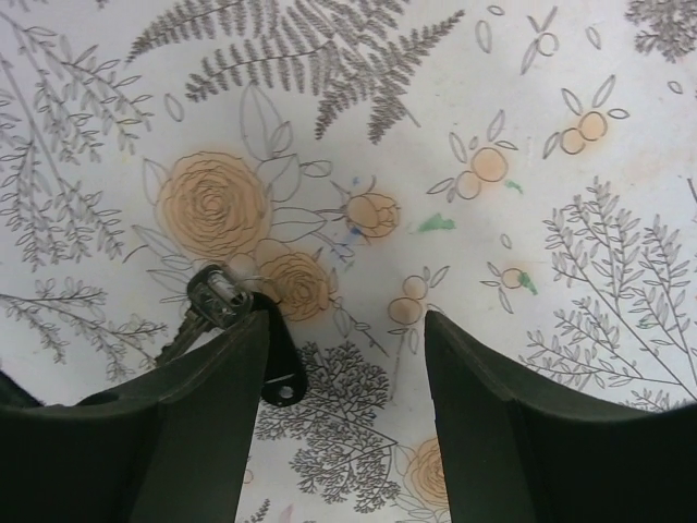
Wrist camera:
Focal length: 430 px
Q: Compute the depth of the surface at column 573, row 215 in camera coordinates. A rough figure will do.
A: 6 inches
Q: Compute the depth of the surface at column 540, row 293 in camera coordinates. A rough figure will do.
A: 6 inches
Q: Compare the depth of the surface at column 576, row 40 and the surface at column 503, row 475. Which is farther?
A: the surface at column 576, row 40
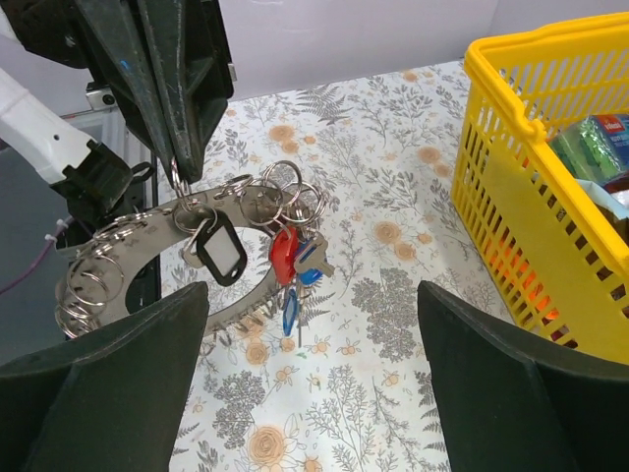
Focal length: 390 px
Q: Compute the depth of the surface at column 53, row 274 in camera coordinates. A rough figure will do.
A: 22 inches
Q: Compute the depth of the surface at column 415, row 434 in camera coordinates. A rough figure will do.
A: 17 inches
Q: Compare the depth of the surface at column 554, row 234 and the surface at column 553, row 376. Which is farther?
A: the surface at column 554, row 234
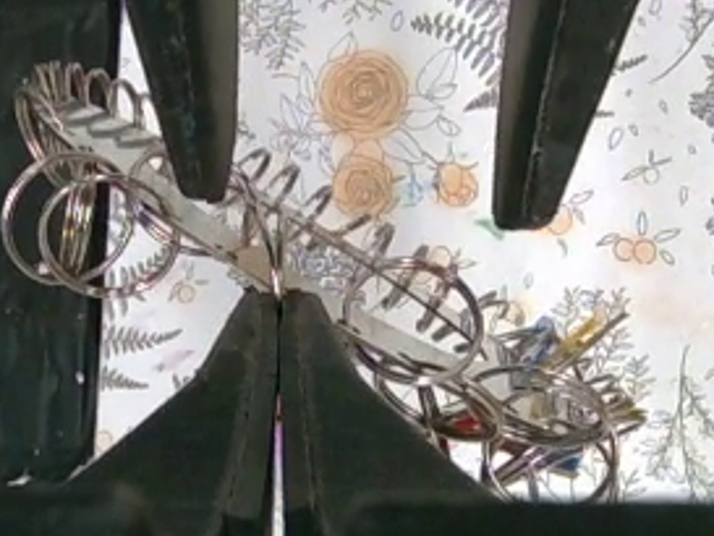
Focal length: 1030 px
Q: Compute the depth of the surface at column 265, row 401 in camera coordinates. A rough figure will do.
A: 4 inches
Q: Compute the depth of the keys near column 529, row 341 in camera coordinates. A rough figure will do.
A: 16 inches
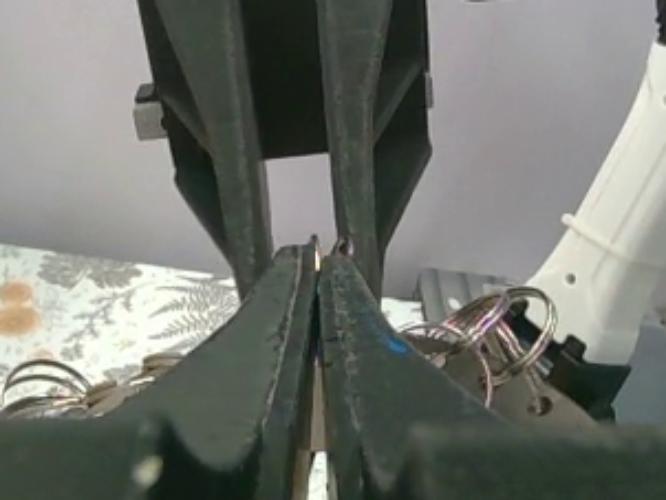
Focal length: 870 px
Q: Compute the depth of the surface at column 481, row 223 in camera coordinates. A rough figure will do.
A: 33 inches
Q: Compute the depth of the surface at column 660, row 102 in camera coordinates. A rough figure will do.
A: 19 inches
